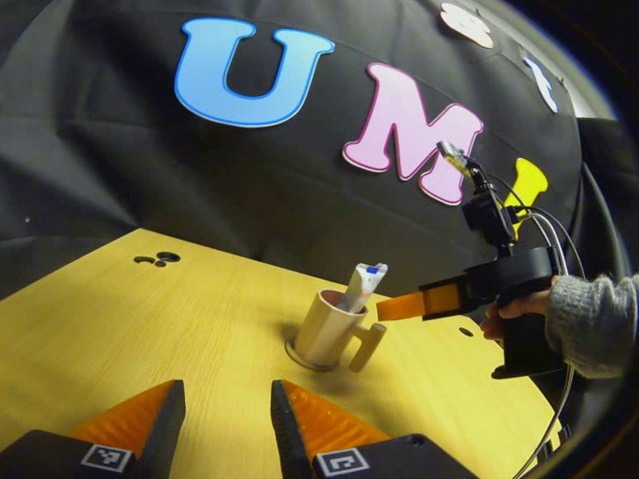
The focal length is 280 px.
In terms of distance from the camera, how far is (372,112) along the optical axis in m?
0.586

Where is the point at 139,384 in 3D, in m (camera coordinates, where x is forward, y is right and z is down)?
(0.207, -0.175, 0.172)

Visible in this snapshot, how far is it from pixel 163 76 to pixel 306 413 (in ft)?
2.262

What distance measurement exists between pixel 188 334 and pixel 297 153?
18.51 inches

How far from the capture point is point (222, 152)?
56.3cm

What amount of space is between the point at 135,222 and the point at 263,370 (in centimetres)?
54.2

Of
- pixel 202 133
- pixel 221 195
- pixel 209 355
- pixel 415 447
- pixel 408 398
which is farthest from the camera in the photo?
pixel 221 195

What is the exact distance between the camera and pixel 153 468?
0.050 meters

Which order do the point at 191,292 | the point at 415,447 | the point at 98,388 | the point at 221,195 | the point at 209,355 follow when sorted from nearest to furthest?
the point at 415,447 → the point at 98,388 → the point at 209,355 → the point at 191,292 → the point at 221,195

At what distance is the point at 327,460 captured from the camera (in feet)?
0.217

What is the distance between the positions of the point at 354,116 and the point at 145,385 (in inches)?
26.36

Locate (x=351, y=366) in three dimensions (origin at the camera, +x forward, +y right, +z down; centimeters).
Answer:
(36.2, 5.7, 20.0)

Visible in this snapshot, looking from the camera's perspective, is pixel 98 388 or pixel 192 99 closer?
pixel 98 388

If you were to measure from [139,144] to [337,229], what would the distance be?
52.0 cm

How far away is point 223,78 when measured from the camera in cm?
48.4

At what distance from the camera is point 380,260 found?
0.736 metres

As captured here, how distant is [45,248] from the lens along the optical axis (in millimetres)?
445

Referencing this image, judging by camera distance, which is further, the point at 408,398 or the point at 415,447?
the point at 408,398

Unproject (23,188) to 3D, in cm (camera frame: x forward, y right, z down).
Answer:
(35.4, -64.2, -16.5)

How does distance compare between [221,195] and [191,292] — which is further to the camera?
[221,195]

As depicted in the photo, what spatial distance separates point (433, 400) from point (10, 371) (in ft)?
1.888

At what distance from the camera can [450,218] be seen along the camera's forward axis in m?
0.711

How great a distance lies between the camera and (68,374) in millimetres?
165
